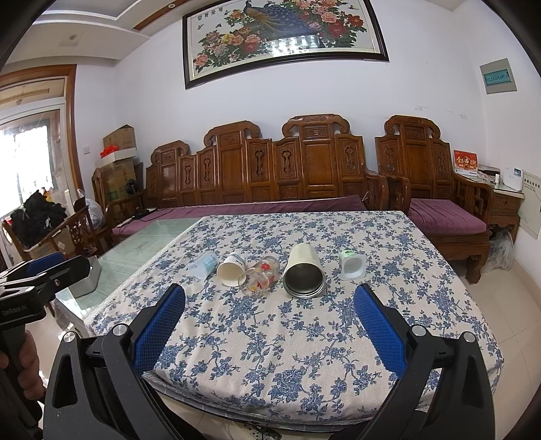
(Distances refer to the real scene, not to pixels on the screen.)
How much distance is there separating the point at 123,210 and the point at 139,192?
0.845 feet

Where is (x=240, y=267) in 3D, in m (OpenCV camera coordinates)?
(-0.069, 0.095, 0.492)

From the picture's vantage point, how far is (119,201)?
161.5 cm

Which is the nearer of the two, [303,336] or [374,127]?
[303,336]

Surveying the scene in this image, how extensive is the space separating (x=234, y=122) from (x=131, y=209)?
1.299 m

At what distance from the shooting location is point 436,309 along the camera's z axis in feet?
1.016

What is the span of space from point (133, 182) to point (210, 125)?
0.946m

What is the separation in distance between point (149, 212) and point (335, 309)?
195.4 cm

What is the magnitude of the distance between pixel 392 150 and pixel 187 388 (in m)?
1.730

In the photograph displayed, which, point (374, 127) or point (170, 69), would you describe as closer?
point (374, 127)

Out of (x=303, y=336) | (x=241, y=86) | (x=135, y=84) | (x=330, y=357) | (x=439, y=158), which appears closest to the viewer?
(x=330, y=357)

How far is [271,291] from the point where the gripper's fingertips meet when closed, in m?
0.364

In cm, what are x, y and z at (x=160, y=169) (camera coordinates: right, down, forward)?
(-111.7, -60.2, 187.7)

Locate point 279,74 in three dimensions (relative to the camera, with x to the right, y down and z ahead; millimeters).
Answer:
(78, -1240, 1358)

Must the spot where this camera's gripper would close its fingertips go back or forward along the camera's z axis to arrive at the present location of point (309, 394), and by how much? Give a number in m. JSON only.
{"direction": "forward", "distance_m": 0.100}

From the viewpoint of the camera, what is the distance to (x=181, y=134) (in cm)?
175.5

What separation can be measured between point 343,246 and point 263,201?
106.2cm

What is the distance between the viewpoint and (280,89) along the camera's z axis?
1.407m

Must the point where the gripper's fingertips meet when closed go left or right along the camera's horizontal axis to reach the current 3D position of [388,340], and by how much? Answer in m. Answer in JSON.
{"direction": "right", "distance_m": 0.050}

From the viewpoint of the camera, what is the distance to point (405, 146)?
1.252 m

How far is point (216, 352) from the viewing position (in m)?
0.324

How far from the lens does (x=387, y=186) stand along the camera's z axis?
0.875 m

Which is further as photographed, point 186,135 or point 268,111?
point 186,135

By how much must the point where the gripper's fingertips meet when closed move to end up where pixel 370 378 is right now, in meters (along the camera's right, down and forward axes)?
(0.155, 0.195, 0.102)

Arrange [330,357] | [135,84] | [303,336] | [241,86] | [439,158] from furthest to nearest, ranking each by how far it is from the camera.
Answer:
[135,84], [241,86], [439,158], [303,336], [330,357]

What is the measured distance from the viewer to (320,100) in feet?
4.495

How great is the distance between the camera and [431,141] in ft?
3.820
